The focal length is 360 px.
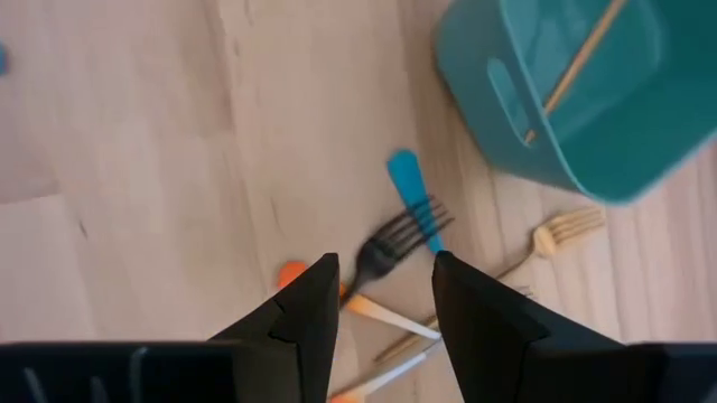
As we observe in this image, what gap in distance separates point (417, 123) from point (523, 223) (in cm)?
10.6

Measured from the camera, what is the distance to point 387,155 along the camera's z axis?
9.13 inches

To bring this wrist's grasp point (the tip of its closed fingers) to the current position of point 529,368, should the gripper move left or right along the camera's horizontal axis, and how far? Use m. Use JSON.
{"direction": "right", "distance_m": 0.018}

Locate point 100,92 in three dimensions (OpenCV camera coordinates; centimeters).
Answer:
(-13.6, -5.9, 19.1)

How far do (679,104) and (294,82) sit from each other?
24.1 centimetres

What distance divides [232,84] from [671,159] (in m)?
0.242

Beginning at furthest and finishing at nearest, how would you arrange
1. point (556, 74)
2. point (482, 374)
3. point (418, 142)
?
1. point (556, 74)
2. point (418, 142)
3. point (482, 374)

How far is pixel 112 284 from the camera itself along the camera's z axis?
196mm

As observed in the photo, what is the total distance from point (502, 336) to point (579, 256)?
0.250 metres

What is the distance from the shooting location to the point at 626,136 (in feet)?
0.753

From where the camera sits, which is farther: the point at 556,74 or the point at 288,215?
the point at 556,74

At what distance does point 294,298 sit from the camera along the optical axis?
7.4cm

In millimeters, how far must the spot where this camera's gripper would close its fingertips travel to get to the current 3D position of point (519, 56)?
115

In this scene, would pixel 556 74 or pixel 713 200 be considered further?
pixel 713 200

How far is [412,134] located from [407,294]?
0.343ft

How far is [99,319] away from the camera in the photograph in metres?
0.195

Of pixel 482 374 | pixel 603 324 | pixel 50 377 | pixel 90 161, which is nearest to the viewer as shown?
pixel 50 377

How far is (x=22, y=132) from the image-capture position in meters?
0.183

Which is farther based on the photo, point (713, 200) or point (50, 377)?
point (713, 200)

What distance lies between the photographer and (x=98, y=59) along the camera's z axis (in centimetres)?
19.0

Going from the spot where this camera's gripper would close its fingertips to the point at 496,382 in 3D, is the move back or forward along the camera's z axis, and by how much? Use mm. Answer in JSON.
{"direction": "back", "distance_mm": 39}

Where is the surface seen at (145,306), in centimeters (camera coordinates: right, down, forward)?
(-11.7, 5.7, 20.0)

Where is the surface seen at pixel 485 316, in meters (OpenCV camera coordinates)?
(0.026, 0.023, 0.074)

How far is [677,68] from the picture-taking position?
26.0cm

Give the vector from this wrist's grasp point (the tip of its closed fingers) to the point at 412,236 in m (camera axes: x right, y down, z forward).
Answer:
(0.026, 0.003, 0.128)

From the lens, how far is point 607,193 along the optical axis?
0.185 m

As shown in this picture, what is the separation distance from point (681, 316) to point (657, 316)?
2.7cm
